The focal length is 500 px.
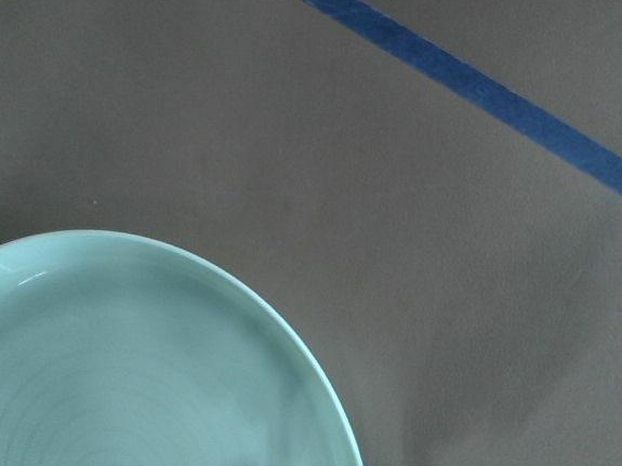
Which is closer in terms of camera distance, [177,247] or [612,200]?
[612,200]

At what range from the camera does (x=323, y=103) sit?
171 mm

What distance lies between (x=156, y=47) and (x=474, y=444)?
0.571 ft

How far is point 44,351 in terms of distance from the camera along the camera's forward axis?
176 millimetres

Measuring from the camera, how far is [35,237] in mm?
164

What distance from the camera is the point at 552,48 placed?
0.16 m

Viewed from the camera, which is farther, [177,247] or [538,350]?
[177,247]

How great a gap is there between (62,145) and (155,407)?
0.332ft

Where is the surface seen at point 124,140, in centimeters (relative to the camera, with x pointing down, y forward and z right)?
(-3.4, 18.3, -6.8)

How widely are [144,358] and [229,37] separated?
0.12 m

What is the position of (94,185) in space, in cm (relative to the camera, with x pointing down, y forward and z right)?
(-1.7, 18.4, -7.9)

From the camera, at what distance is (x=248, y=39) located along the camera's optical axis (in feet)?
0.58

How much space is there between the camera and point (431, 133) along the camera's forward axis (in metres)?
0.17

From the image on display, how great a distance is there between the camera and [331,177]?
17.0 cm

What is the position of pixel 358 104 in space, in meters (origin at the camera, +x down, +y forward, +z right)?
(-0.043, 0.169, 0.016)

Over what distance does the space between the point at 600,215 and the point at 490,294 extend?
0.136 feet

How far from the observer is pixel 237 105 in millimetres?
176

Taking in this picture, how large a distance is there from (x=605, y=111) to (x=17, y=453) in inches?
8.93

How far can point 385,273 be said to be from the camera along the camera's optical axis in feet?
0.54

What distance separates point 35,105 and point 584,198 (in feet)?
0.64
